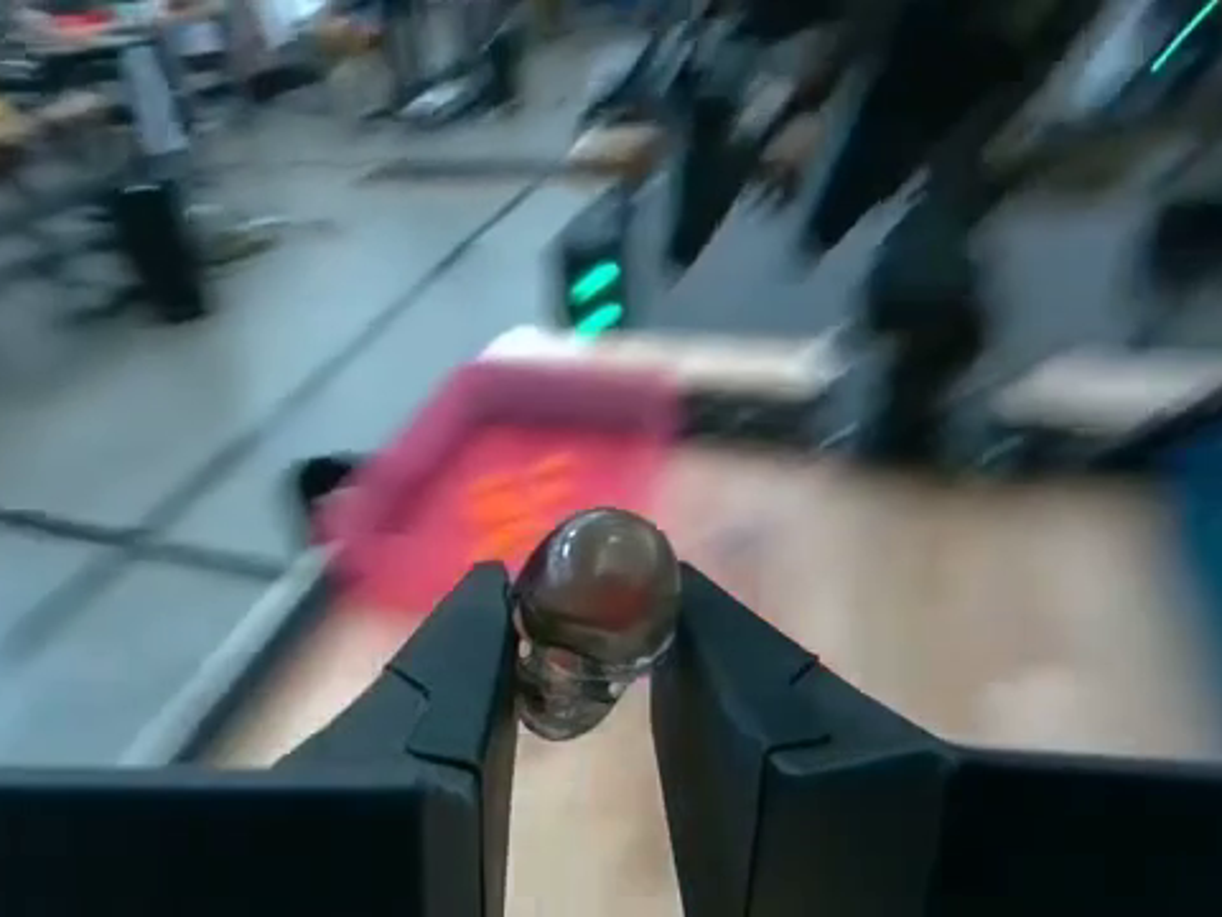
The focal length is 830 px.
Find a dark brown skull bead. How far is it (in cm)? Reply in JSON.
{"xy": [589, 612], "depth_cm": 8.1}
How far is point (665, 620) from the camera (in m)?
0.08
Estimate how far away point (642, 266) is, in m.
1.68
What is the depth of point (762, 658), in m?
0.08
